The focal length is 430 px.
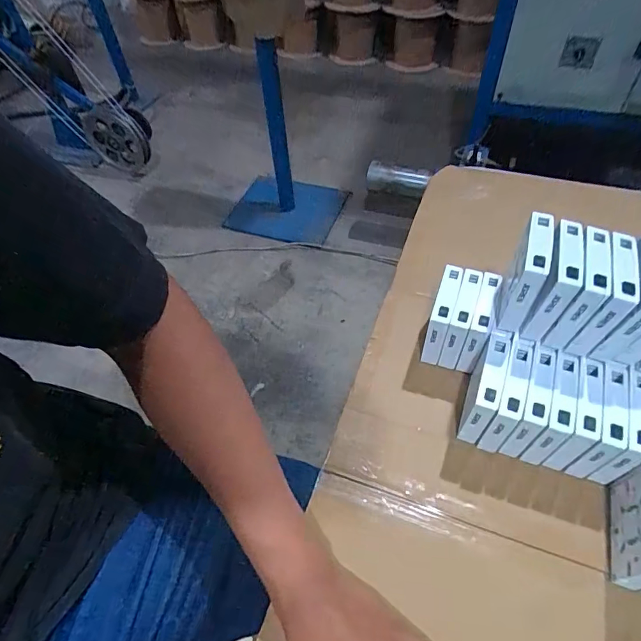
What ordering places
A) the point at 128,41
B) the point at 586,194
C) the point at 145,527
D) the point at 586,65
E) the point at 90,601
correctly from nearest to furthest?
the point at 90,601 → the point at 145,527 → the point at 586,194 → the point at 586,65 → the point at 128,41

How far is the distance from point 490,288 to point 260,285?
1158 mm

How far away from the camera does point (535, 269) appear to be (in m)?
0.387

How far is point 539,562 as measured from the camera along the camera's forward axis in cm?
40.0

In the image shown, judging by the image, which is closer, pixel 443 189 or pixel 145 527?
pixel 145 527

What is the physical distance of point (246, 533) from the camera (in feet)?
1.140

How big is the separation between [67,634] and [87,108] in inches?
72.97

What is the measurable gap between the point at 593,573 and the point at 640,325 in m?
0.225

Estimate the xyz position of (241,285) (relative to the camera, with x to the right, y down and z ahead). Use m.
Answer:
(-0.284, -0.124, 1.551)

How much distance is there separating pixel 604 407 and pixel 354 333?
108.1cm

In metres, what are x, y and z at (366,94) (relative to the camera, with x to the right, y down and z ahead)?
(0.212, -1.034, 1.988)

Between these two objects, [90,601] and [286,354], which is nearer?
[90,601]

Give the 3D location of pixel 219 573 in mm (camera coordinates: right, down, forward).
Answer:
(-97, 244, 418)

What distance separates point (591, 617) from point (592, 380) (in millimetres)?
203

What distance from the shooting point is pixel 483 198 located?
758 mm

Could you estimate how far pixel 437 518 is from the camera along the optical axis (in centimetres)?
42.7

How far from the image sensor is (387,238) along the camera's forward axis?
5.566 feet

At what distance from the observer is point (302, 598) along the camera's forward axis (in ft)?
1.125

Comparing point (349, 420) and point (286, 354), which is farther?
point (286, 354)

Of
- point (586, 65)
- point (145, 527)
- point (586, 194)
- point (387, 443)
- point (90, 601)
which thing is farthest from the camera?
point (586, 65)

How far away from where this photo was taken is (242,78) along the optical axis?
162.6cm

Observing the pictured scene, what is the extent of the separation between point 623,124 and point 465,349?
3.734ft

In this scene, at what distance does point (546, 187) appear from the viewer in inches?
29.24
